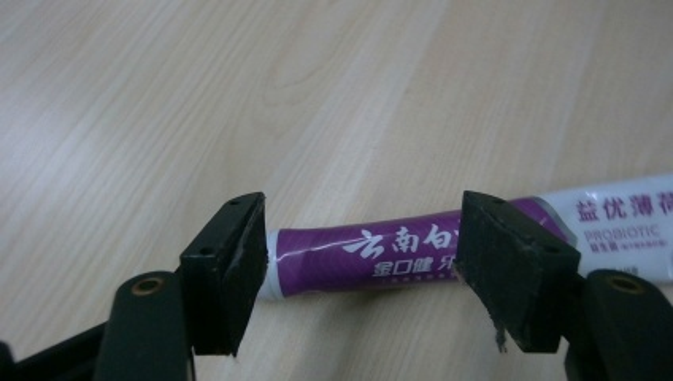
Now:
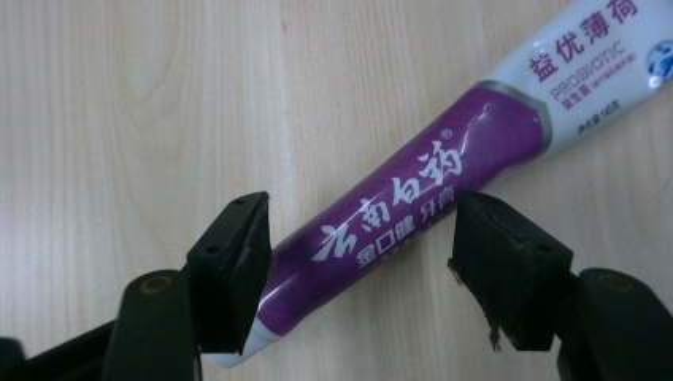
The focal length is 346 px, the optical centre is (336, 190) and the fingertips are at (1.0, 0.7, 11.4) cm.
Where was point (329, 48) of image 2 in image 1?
[431, 122]
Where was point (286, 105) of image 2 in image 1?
[377, 143]
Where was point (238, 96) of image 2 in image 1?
[347, 119]
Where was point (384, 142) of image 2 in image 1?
[436, 206]
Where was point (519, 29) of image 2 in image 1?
[582, 180]
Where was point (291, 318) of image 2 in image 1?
[302, 284]
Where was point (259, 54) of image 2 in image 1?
[378, 100]
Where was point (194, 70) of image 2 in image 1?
[326, 86]
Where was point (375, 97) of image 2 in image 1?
[446, 172]
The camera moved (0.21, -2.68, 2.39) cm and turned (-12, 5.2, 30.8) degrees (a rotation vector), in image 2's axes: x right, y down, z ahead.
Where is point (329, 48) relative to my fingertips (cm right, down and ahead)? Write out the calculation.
Match in image 1: (431, 122)
Lens distortion: small
With the camera's turn undone = (431, 122) rotated by (12, -5.2, -30.8) degrees = (335, 13)
Parallax in y = 13 - 48 = -35 px
Pixels from centre = 13 - 190 = -177 px
Depth = (focal length × move down - pixels from centre × move ahead) / parallax = (346 × (-2.68) - (-177) × 2.39) / (-35) = (-927.28 - (-423.03)) / (-35) = -504.25 / (-35) = 14.4 cm
Right of the camera = (x - centre x) × depth / focal length = (329 - 336) × 14.4 / 346 = -0.3 cm
Down from the camera = (y - centre y) × depth / focal length = (48 - 190) × 14.4 / 346 = -5.9 cm
From the fingertips = (right, down, depth) - fingertips = (-0.3, -5.9, 14.4) - (1.0, 0.7, 11.4) = (-1.3, -6.6, 3.0) cm
Would closing now pinch that exact spot? no
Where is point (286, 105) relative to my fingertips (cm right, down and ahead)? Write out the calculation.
Match in image 1: (377, 143)
Lens distortion: small
With the camera's turn undone = (377, 143) rotated by (12, -5.2, -30.8) degrees = (297, 63)
Parallax in y = 63 - 105 = -42 px
Pixels from centre = 63 - 190 = -127 px
Depth = (focal length × move down - pixels from centre × move ahead) / parallax = (346 × (-2.68) - (-127) × 2.39) / (-42) = (-927.28 - (-303.53)) / (-42) = -623.75 / (-42) = 14.9 cm
Right of the camera = (x - centre x) × depth / focal length = (286 - 336) × 14.9 / 346 = -2.2 cm
Down from the camera = (y - centre y) × depth / focal length = (105 - 190) × 14.9 / 346 = -3.7 cm
From the fingertips = (right, down, depth) - fingertips = (-2.2, -3.7, 14.9) - (1.0, 0.7, 11.4) = (-3.2, -4.4, 3.5) cm
Would closing now pinch that exact spot? no
